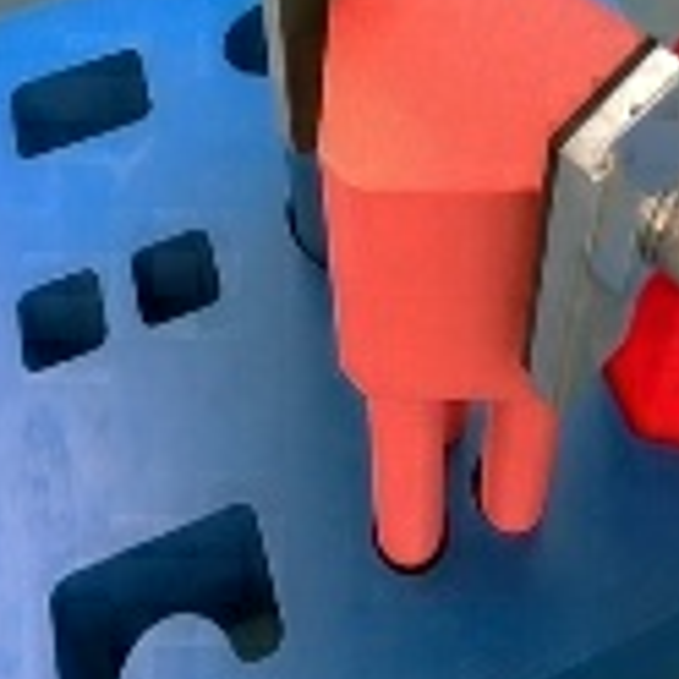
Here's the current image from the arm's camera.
depth at pixel (194, 139): 27.5 centimetres
lens-to-pixel (19, 194) distance: 26.8 centimetres
pixel (676, 309) distance from viewpoint: 18.7 centimetres
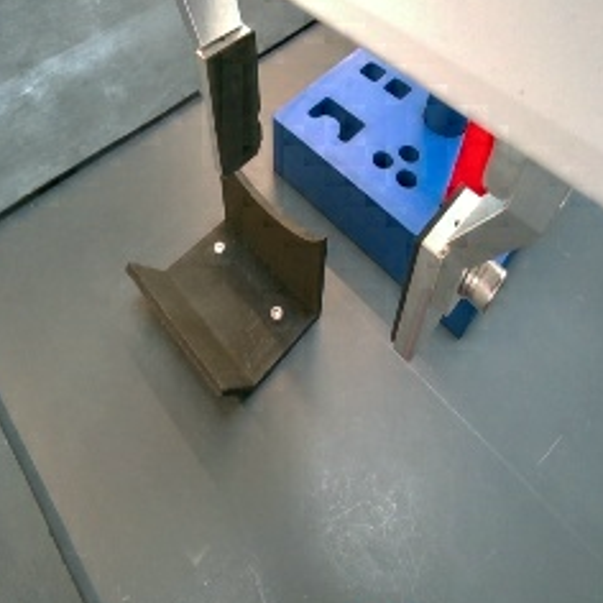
depth at the dark fixture located at (233, 302): 34.0 centimetres
lens-to-blue board located at (374, 162) distance: 37.0 centimetres
pixel (399, 77) distance from viewpoint: 42.1 centimetres
